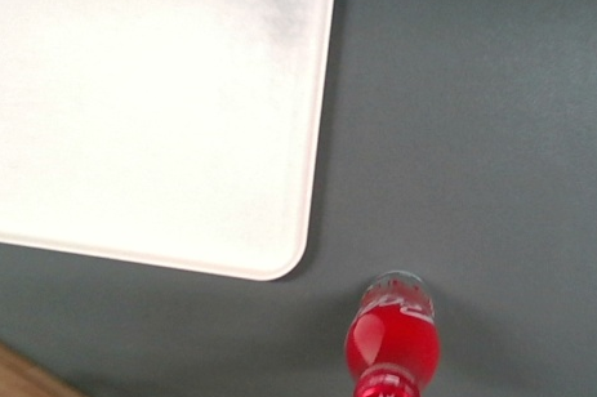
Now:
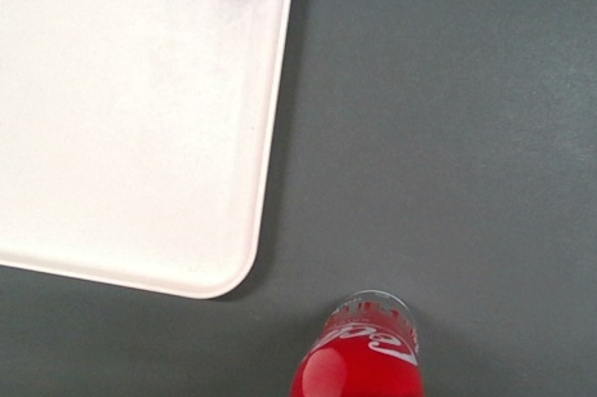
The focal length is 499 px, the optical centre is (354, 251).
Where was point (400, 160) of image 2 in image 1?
[417, 168]
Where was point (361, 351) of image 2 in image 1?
[395, 314]
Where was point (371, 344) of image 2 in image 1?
[402, 310]
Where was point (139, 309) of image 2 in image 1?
[214, 290]
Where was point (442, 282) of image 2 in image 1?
[452, 263]
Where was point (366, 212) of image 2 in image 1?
[391, 209]
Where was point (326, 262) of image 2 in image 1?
[360, 249]
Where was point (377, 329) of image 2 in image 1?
[404, 299]
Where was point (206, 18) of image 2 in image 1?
[261, 59]
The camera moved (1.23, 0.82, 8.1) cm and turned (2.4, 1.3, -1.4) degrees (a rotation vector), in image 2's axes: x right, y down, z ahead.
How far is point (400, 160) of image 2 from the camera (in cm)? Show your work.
Same point in image 1: (417, 168)
Lens distortion: small
Without the rotation = (417, 168) rotated by (-2.4, -1.3, 1.4) degrees = (407, 191)
Disparity in y = 191 - 160 = 31 px
Pixels from centre = 191 - 251 = -60 px
Depth = (focal length * move down - pixels from centre * move ahead) / disparity = (499 * 0.82 - (-60) * 8.1) / 31 = (409.18 - (-486)) / 31 = 895.18 / 31 = 28.9 cm
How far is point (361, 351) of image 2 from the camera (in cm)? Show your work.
Same point in image 1: (395, 314)
Lens distortion: small
Without the rotation = (395, 314) rotated by (-2.4, -1.3, 1.4) degrees = (382, 336)
Disparity in x = 382 - 361 = 21 px
Pixels from centre = 382 - 354 = 28 px
Depth = (focal length * move right - pixels from centre * move ahead) / disparity = (499 * 1.23 - 28 * 8.1) / 21 = (613.77 - 226.8) / 21 = 386.97 / 21 = 18.4 cm
